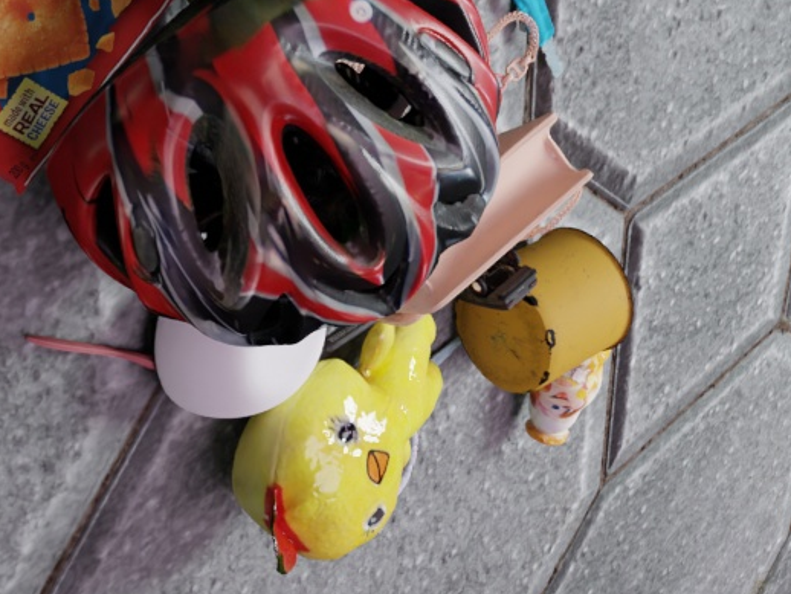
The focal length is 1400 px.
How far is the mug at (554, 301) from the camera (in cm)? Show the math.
Endpoints: (465, 350), (621, 264)
Actual span ≈ 13.3 cm
Apparent span = sqrt((621 - 465)^2 + (350 - 264)^2) = 178 px
Depth = focal length * actual span / apparent span = 1400 * 13.3 / 178 = 104.6 cm
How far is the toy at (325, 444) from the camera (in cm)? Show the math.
Endpoints: (243, 511), (442, 375)
Actual span ≈ 15.7 cm
Apparent span = sqrt((442 - 243)^2 + (511 - 375)^2) = 241 px
Depth = focal length * actual span / apparent span = 1400 * 15.7 / 241 = 91.2 cm
